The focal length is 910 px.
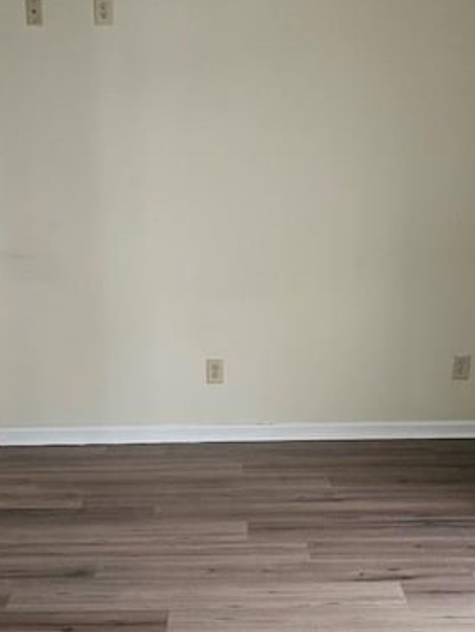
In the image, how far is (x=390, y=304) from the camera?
458cm

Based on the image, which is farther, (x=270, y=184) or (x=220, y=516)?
(x=270, y=184)

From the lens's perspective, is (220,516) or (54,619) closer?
(54,619)

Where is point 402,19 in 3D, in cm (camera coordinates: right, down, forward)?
(75, -135, 442)

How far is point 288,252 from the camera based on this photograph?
4539 millimetres

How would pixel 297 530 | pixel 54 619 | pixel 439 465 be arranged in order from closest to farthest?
pixel 54 619
pixel 297 530
pixel 439 465

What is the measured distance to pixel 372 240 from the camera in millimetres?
4536

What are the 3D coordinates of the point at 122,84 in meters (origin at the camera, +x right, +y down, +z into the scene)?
(-0.55, -1.08, 4.41)

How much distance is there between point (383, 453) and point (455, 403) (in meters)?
0.50

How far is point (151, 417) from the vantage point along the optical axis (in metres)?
4.64

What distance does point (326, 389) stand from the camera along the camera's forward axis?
464 cm

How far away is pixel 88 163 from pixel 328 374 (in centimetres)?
157

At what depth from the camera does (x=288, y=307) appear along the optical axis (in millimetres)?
4579

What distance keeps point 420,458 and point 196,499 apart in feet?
3.89

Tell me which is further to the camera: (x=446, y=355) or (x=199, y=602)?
(x=446, y=355)

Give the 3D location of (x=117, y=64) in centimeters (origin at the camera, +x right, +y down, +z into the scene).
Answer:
(-57, -117, 440)

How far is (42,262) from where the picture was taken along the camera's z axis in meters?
4.51

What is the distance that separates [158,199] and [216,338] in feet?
2.42

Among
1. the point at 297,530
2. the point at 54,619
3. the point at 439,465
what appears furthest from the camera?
the point at 439,465

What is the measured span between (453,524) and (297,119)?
80.5 inches

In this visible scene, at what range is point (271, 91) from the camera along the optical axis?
14.6ft

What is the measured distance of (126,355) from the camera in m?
4.58

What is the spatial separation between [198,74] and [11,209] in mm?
1104
